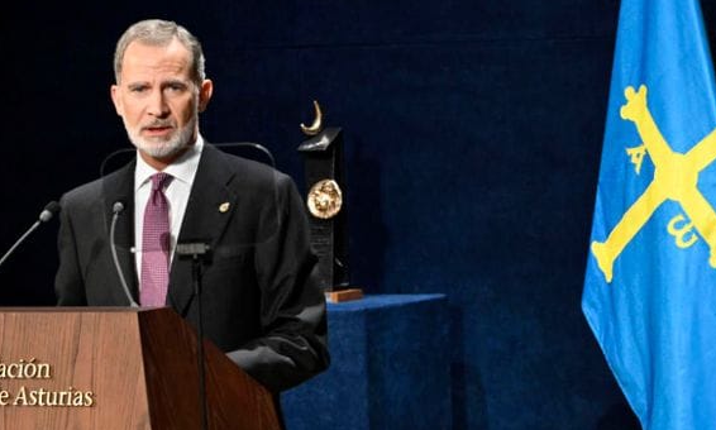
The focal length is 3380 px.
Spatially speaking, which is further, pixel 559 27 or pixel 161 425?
pixel 559 27

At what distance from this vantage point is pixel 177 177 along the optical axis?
232 inches

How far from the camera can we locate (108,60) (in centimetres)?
1035

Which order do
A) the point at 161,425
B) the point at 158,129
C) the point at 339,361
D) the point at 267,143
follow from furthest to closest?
the point at 267,143, the point at 339,361, the point at 158,129, the point at 161,425

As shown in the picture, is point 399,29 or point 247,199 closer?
point 247,199

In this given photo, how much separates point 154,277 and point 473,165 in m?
4.11

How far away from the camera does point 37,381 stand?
181 inches

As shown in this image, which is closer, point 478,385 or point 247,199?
point 247,199

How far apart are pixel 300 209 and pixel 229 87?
414cm

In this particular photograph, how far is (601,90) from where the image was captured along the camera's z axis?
31.5 ft

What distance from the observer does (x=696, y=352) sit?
830cm

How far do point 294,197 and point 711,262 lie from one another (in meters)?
2.53

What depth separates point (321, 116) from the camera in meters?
9.19

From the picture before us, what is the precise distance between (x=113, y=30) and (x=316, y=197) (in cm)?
153

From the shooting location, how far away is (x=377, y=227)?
994 centimetres

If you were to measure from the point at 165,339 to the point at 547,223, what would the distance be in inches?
201

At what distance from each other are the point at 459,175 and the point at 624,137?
1.24 m

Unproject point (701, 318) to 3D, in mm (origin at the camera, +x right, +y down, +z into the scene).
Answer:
(848, 255, 8325)

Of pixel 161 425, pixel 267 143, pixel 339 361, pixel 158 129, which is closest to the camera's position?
pixel 161 425

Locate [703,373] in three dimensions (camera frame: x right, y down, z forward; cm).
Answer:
(85, 39, 828)

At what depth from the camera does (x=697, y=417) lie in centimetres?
828

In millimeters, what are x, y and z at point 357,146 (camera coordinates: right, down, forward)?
(-2, -203, 9945)

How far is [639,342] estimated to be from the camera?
8.54 m
